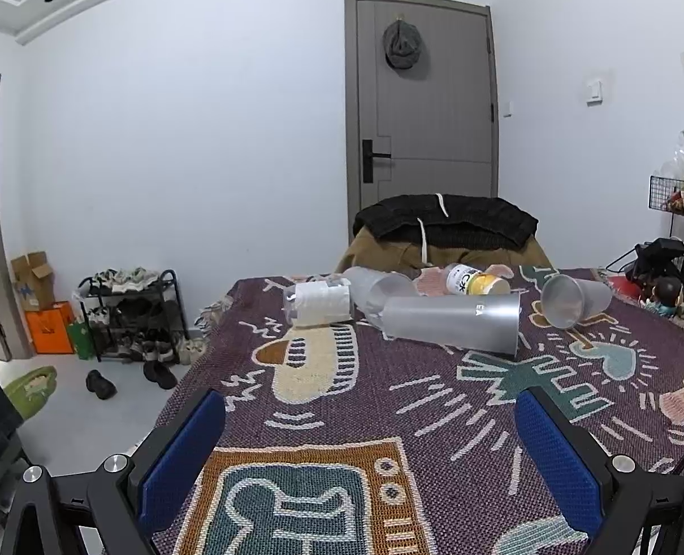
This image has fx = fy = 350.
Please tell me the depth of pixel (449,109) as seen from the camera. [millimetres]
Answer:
1758 millimetres
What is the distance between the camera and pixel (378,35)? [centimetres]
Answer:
159.7 centimetres
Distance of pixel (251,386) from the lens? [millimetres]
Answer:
389 millimetres
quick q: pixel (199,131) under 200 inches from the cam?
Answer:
yep
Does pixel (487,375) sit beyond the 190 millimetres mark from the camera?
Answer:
yep
